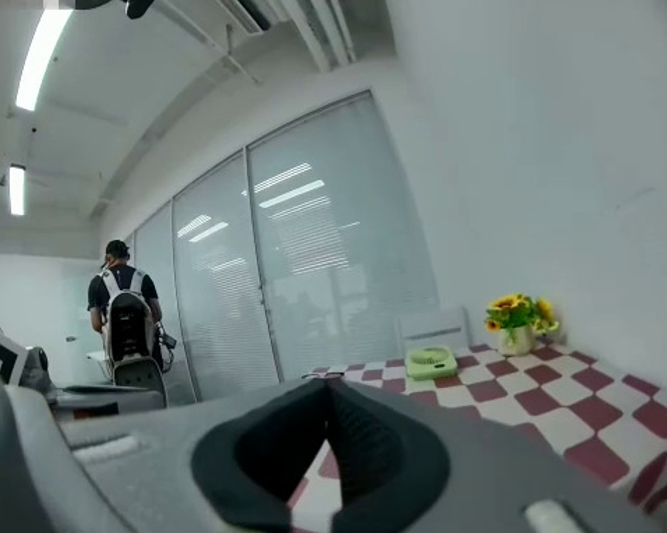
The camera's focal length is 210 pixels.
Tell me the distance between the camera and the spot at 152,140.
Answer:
219 centimeters
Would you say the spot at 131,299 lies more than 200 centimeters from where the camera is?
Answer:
No
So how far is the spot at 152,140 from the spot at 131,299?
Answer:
270 centimeters
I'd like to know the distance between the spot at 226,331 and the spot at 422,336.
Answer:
141 centimeters
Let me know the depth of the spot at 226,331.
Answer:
152 centimeters
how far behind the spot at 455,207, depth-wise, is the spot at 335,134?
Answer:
31 centimeters
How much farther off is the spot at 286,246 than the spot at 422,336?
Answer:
40 centimeters
